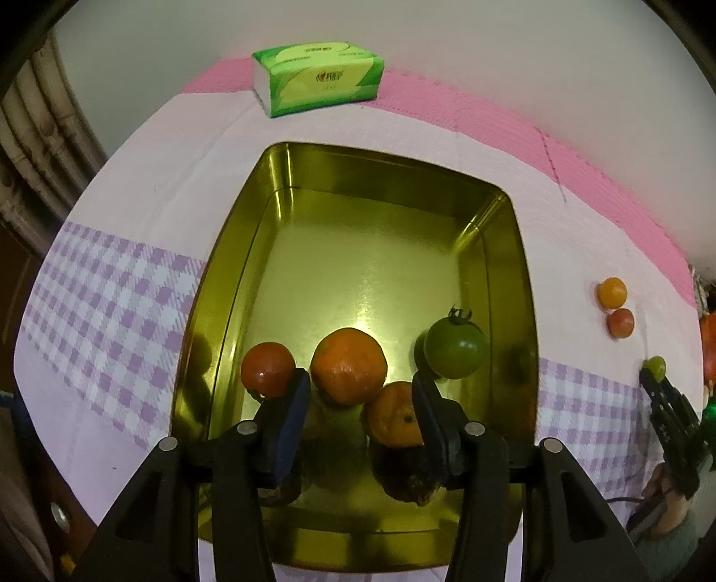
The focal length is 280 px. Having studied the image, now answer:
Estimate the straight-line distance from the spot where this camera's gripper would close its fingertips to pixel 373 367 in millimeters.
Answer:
8

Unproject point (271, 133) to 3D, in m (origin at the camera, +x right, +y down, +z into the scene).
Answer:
(-0.087, -0.169, 0.228)

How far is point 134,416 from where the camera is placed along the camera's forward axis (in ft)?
0.413

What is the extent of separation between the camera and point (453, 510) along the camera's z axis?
0.132m

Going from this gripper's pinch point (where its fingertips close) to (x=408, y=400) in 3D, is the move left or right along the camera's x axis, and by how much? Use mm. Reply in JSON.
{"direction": "right", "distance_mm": 25}

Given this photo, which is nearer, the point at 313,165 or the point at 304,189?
the point at 313,165

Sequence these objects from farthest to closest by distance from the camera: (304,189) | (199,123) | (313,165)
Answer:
(199,123) → (304,189) → (313,165)

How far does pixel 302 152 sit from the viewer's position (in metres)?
0.162

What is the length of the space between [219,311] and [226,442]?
9.0cm

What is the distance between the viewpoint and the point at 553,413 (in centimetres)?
16.1

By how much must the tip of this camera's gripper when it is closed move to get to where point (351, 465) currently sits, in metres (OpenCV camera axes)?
(-0.004, 0.058, 0.007)

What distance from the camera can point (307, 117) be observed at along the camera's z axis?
0.244 metres

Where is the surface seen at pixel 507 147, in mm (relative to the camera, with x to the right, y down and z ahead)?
(190, -198, 275)

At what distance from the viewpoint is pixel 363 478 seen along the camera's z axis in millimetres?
136

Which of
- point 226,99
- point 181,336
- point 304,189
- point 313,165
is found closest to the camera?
point 181,336

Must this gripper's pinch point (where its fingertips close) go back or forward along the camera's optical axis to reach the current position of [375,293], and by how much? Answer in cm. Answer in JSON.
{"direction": "forward", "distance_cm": 4.6}

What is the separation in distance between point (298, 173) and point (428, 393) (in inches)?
6.66

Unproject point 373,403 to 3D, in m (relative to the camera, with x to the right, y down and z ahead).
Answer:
(0.008, 0.052, 0.136)

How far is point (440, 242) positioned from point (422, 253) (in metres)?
0.019

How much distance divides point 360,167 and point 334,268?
7.3 centimetres

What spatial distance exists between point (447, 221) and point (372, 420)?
6.19 inches

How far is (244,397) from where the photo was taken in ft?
0.471

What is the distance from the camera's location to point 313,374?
0.134 metres

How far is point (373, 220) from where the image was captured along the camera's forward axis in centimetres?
19.6

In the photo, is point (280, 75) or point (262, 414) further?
point (280, 75)

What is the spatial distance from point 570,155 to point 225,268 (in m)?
0.520

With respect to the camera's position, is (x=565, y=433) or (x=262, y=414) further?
(x=565, y=433)
